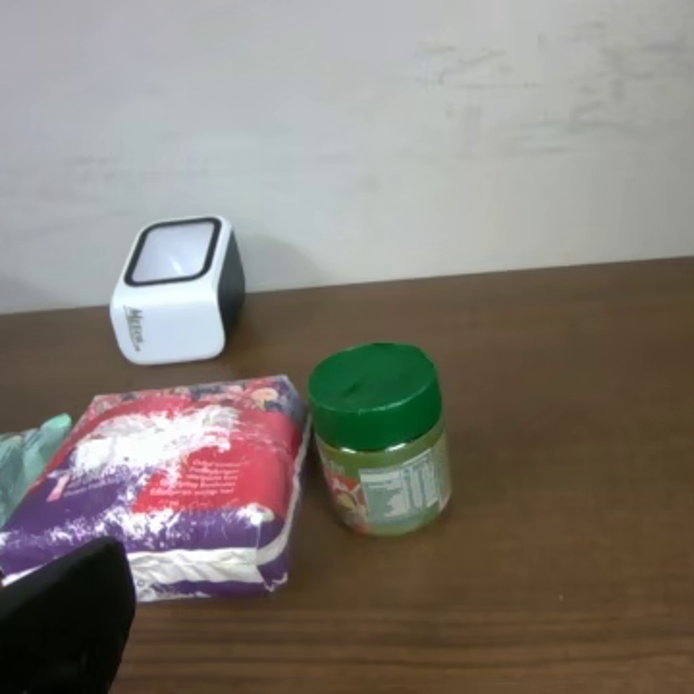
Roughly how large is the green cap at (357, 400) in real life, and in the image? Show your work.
Physical size ≈ 6.0 cm
Endpoints: (313, 410), (436, 383)
Size in pixels = √((436 - 313)² + (410 - 383)²) = 126 px
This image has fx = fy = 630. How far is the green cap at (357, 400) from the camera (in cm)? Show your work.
Distance = focal length × physical size / size in pixels = 630 × 6.0 / 126 = 30.0 cm
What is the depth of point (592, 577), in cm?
29.9
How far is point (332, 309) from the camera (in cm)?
59.0
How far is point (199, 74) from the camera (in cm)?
54.3
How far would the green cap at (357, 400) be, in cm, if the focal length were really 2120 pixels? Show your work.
Distance = focal length × physical size / size in pixels = 2120 × 6.0 / 126 = 101.0 cm
